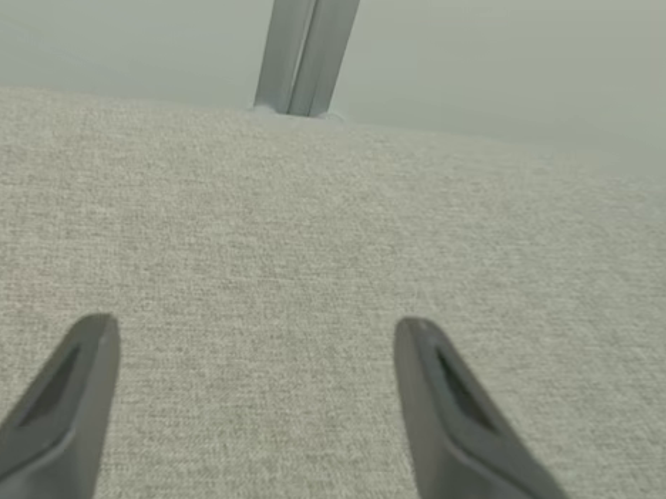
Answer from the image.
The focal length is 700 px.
Q: In this picture, how far from the camera is the spot at pixel x=379, y=293? (Unit: cm) Answer in a sentence.
A: The depth of the spot at pixel x=379, y=293 is 23.7 cm.
Q: For this image, determine the depth of the spot at pixel x=384, y=478. (Unit: cm) Answer in a sentence.
A: The spot at pixel x=384, y=478 has a depth from the camera of 17.4 cm.
Q: i need the depth for the spot at pixel x=205, y=415
(Unit: cm) Answer in a sentence.
A: The spot at pixel x=205, y=415 lies at roughly 17.4 cm from the camera.
Q: Is the spot at pixel x=113, y=289 further back in the scene than the spot at pixel x=54, y=398? Write 1 for yes and 0 for no.
A: 1
Q: From this vantage point, how far off is the spot at pixel x=545, y=196? (Unit: cm) Answer in a sentence.
A: Judging by eye, the spot at pixel x=545, y=196 is 34.2 cm from the camera.
Q: Estimate depth: the spot at pixel x=251, y=374. (Unit: cm) Answer in a sentence.
A: The spot at pixel x=251, y=374 is at a depth of 19.0 cm.
